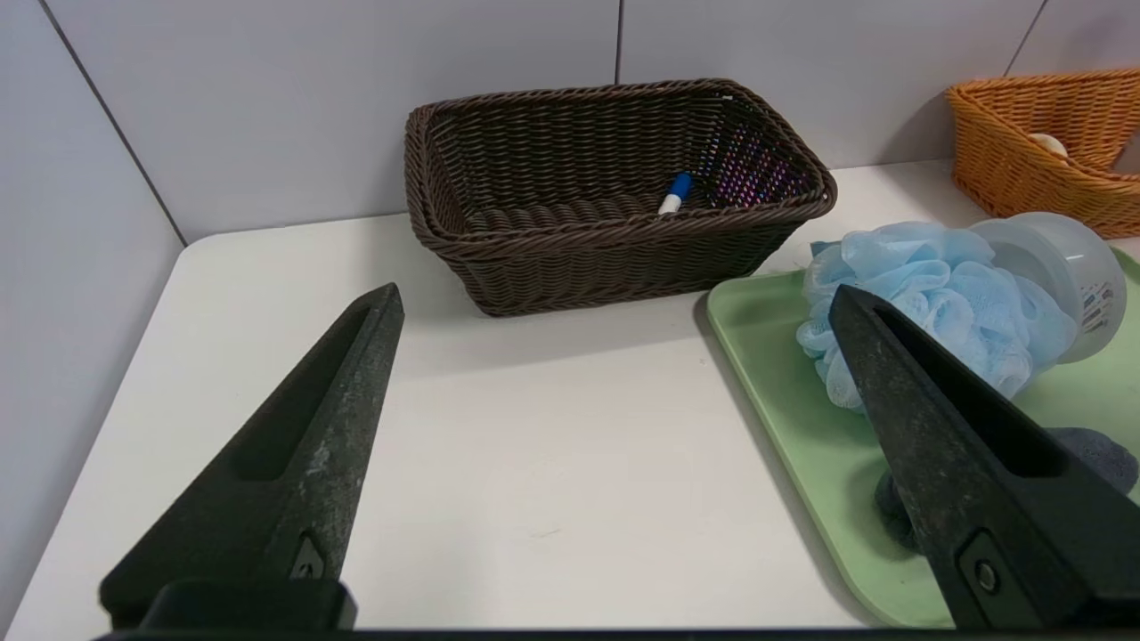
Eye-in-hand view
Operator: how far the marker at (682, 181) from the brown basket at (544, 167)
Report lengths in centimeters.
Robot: 13.0 cm
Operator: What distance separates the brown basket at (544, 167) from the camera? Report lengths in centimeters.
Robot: 52.5 cm
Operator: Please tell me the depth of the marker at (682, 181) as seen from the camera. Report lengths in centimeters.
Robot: 53.8 cm
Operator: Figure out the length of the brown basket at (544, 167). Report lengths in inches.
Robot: 11.6 in
